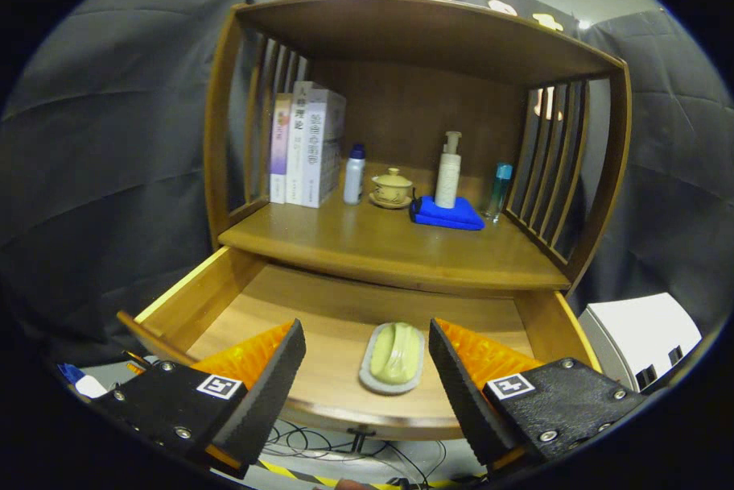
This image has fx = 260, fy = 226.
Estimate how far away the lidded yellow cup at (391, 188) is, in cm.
53.3
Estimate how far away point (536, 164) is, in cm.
45.3
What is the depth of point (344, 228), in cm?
42.3
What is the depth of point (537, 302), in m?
0.332
